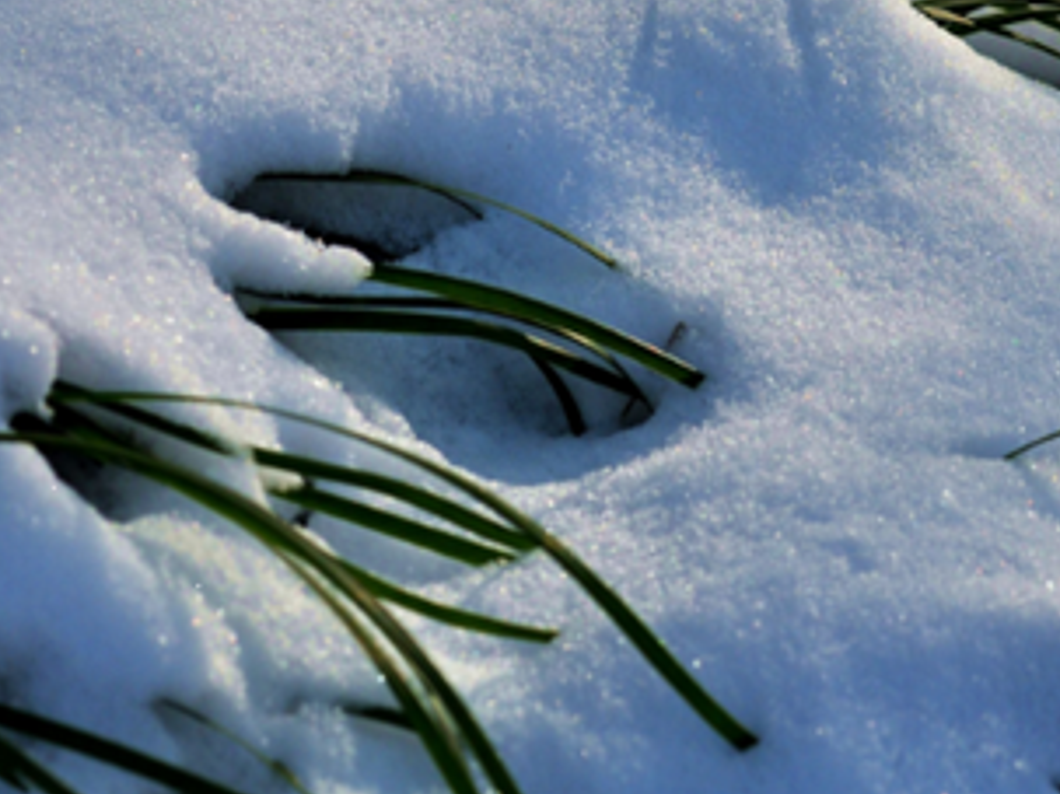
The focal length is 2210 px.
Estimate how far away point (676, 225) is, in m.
0.59
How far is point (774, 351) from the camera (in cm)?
56.9
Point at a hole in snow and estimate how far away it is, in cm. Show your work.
Position in the image: (467, 309)
Edges: (232, 201), (694, 383)
Size in pixels = √((694 - 232)² + (383 - 201)²) = 497 px
True size ≈ 13.1 cm
Depth = focal length · true size / size in pixels = 2210 · 13.1 / 497 = 58.3 cm
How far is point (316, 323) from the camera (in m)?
0.55
